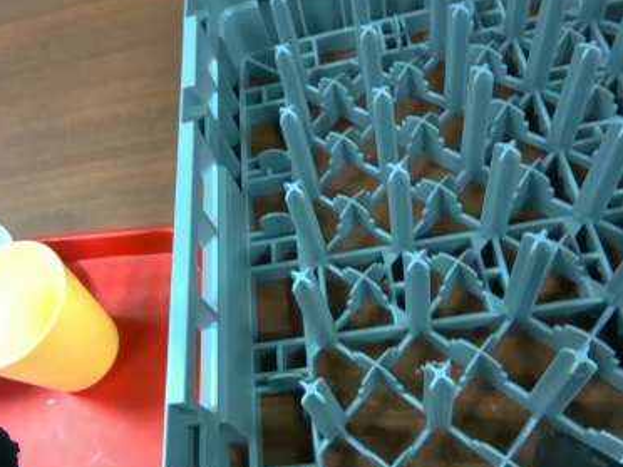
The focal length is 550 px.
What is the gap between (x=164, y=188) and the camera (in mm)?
423

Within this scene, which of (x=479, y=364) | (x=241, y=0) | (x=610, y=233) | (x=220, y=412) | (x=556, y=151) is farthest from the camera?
(x=241, y=0)

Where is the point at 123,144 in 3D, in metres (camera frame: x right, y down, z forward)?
(-0.162, -0.076, 0.458)

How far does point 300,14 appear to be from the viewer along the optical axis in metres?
0.435

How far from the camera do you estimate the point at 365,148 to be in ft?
1.298

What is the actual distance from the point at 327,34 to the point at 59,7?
12.91 inches

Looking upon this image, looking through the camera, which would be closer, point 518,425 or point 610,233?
point 518,425

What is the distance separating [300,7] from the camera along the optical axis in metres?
0.430

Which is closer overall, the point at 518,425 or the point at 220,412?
the point at 220,412

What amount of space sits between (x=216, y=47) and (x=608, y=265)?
11.48 inches

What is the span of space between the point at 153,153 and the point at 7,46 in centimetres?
27.1

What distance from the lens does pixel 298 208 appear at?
286 millimetres

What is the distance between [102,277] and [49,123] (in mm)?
194

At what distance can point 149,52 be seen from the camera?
51.4 centimetres

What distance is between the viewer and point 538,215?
1.122ft

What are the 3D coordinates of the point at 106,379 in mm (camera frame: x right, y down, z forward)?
(-135, 96, 344)

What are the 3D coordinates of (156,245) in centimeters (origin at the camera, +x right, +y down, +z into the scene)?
(-11.2, 0.9, 38.6)

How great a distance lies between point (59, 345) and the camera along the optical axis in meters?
0.281

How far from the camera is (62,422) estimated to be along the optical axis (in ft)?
1.094

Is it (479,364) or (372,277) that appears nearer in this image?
(479,364)

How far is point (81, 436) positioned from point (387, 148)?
0.261 meters

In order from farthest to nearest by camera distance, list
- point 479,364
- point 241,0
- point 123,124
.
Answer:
point 123,124
point 241,0
point 479,364

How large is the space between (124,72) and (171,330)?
0.349m
